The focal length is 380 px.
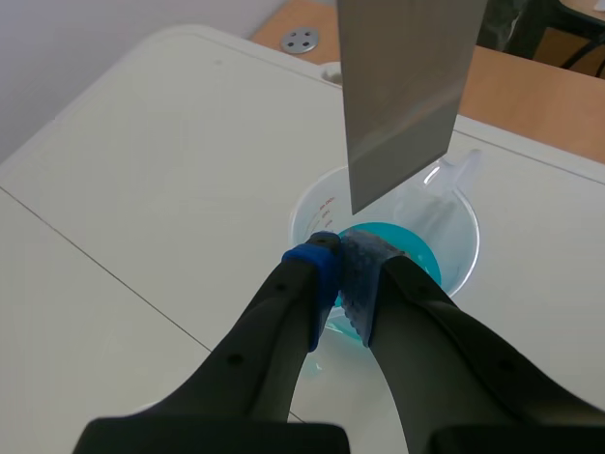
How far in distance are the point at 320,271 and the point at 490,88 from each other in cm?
65.9

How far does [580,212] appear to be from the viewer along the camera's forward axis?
0.271 m

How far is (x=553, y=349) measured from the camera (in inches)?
9.06

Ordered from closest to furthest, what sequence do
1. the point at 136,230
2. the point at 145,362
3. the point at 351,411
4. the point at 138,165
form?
the point at 351,411 < the point at 145,362 < the point at 136,230 < the point at 138,165

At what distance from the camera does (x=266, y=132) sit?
35.9cm

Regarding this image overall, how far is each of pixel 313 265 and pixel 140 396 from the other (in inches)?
8.51

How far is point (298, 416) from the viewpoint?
0.234 metres

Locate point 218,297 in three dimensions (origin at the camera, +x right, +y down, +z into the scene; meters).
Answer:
(-0.062, 0.053, 0.284)

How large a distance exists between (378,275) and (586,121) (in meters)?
0.649

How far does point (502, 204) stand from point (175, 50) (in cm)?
38.5

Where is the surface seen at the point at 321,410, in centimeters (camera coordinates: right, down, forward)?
(1.2, 11.5, 23.4)

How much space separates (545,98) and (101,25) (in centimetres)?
68.7

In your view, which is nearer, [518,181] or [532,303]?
[532,303]

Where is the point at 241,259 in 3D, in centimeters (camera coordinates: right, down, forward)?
(-4.8, 2.5, 29.7)

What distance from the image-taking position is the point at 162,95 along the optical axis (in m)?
0.406

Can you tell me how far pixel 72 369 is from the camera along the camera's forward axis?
0.274m

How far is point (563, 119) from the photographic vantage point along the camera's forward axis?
583 mm

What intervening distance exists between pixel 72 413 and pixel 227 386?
265 millimetres

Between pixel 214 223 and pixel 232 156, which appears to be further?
pixel 232 156

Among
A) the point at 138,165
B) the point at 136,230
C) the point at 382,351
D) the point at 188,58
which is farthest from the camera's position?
the point at 188,58

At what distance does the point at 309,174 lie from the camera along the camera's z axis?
328 millimetres

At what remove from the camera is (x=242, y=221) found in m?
0.314

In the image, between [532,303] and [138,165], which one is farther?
[138,165]
